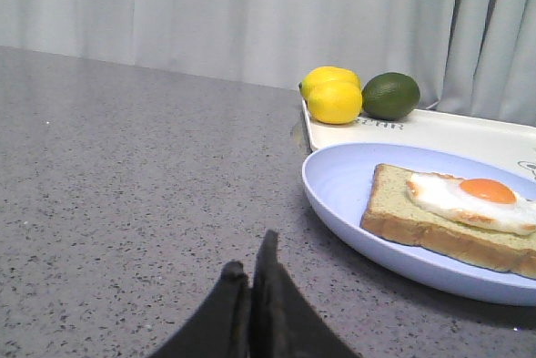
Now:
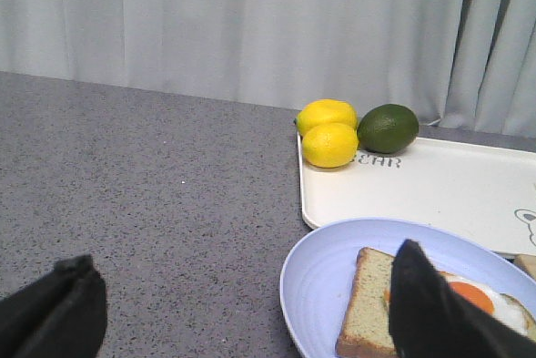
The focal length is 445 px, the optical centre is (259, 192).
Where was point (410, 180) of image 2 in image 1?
[414, 138]
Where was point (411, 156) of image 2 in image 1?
[413, 123]
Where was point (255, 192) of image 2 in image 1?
[263, 135]
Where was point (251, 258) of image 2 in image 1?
[263, 174]
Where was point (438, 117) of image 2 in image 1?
[436, 99]
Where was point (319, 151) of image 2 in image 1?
[326, 103]
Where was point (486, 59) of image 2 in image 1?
[480, 42]
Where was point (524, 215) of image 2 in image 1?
[527, 165]
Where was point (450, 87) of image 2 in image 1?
[447, 70]
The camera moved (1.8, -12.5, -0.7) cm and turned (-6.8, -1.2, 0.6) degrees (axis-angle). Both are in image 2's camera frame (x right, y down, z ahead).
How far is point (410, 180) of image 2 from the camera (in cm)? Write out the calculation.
Same point in image 1: (414, 138)
Lens distortion: small
Without the rotation = (414, 138) rotated by (6.8, 1.2, -0.6) degrees = (427, 81)
Shift in y = 81 - 180 = -99 px
Pixels from centre = 81 - 192 = -111 px
Depth = (focal length × move down - pixels from centre × move ahead) / shift = (445 × (-12.5) - (-111) × (-0.7)) / (-99) = (-5562.5 - 77.7) / (-99) = -5640.2 / (-99) = 57.0 cm
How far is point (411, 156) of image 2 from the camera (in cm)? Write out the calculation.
Same point in image 1: (413, 123)
Lens distortion: small
Without the rotation = (413, 123) rotated by (6.8, 1.2, -0.6) degrees = (427, 65)
Shift in y = 65 - 156 = -91 px
Pixels from centre = 65 - 192 = -127 px
Depth = (focal length × move down - pixels from centre × move ahead) / shift = (445 × (-12.5) - (-127) × (-0.7)) / (-91) = (-5562.5 - 88.9) / (-91) = -5651.4 / (-91) = 62.1 cm
